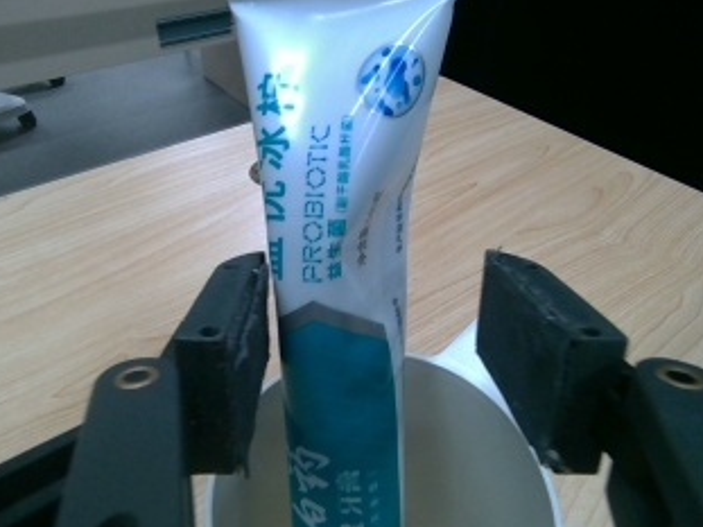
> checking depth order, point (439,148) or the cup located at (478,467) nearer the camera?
The cup located at (478,467), by the look of it.
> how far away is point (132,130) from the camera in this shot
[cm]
I'd estimate 151.4cm.
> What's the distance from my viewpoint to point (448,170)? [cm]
39.0cm or so.
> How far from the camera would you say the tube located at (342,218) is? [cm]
Somewhere near 7.9cm.
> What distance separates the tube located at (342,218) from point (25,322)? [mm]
245mm or so.
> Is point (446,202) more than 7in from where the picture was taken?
yes
